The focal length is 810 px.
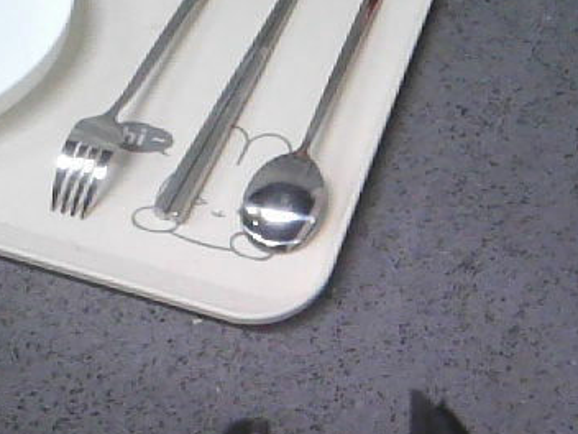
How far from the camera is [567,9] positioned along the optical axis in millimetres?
445

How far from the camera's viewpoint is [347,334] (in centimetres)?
33.5

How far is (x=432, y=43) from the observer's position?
43.3 cm

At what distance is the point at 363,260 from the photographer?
0.356 metres

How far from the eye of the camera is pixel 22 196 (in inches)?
14.97

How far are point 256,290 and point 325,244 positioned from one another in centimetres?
3.8

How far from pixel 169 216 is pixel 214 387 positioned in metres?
0.084

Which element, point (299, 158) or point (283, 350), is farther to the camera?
point (299, 158)

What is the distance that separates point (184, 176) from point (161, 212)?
2.1 centimetres

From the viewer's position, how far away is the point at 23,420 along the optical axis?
0.318m

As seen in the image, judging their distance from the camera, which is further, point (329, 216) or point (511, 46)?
point (511, 46)

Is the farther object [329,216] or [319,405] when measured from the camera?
[329,216]

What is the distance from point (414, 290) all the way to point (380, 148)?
8.1 centimetres

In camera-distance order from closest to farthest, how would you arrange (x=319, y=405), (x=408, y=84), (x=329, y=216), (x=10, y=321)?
(x=319, y=405) → (x=10, y=321) → (x=329, y=216) → (x=408, y=84)

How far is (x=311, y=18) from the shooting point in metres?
0.444

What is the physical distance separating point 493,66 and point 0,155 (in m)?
0.249

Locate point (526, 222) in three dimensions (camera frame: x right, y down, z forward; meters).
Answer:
(0.108, 0.003, 0.364)

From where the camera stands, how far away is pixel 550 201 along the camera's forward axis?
0.370m

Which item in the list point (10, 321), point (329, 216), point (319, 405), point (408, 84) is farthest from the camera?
point (408, 84)

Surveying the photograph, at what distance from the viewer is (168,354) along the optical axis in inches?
13.11

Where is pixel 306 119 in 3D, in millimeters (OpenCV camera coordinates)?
(9, -48, 404)

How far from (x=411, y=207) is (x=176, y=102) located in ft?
0.430

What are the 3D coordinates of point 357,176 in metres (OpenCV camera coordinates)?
(0.032, -0.019, 0.380)
